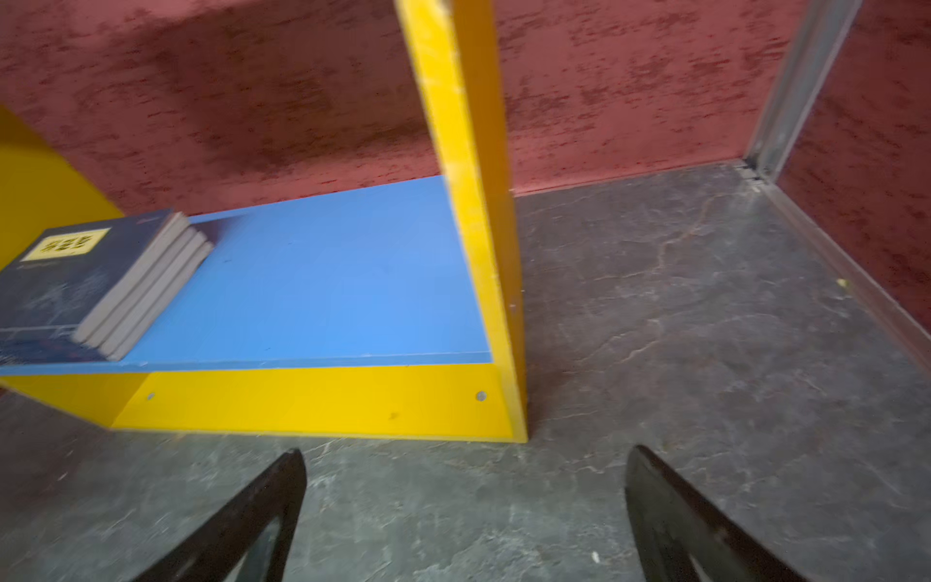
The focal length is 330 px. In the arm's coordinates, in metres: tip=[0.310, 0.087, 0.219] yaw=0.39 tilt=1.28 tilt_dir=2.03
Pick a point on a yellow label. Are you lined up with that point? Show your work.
Yellow label: at (75, 243)
Going straight down, the gripper lands at: (526, 573)
Gap right in the picture ≈ -0.388 m
Gap up in the picture ≈ 0.227 m
Picture right, in the arm's axes = (cos(yaw), sin(yaw)) = (cos(0.39), sin(0.39)) = (0.925, 0.380)
Picture up, in the arm's axes = (-sin(yaw), cos(yaw)) = (-0.380, 0.925)
Move = gap right * picture right + gap up * picture up = -0.388 * (0.925, 0.380) + 0.227 * (-0.380, 0.925) = (-0.445, 0.063) m
Goal = tip + move = (0.310, 0.087) + (-0.445, 0.063) = (-0.135, 0.150) m
Distance to move = sqrt((-0.445)^2 + 0.063^2) = 0.449 m
Lined up (within 0.02 m)? 0.449 >= 0.02, so no
